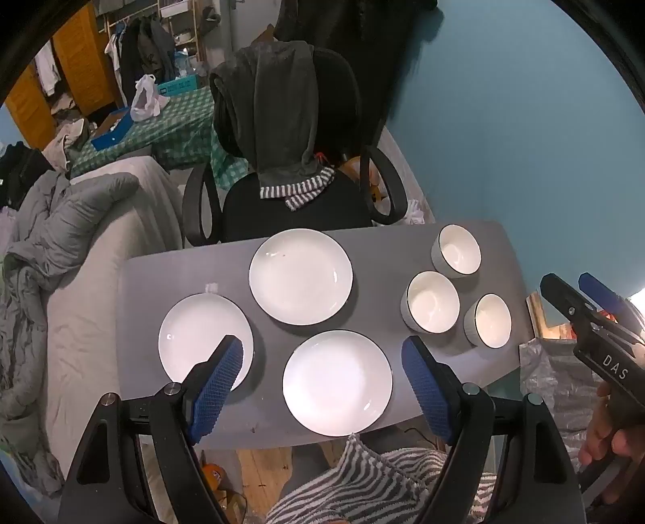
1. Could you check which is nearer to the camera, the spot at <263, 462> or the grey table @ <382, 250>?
grey table @ <382, 250>
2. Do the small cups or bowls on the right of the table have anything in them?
No, all three of them are empty.
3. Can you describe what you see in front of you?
I see a grey table with three white plates and three small white cups or bowls on it, with a black office chair behind it, a bed to the left and a blue wall to the right.
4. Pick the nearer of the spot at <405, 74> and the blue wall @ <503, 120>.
blue wall @ <503, 120>
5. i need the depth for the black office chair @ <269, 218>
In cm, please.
75.6
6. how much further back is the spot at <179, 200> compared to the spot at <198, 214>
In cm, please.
61.3
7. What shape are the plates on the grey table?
Round
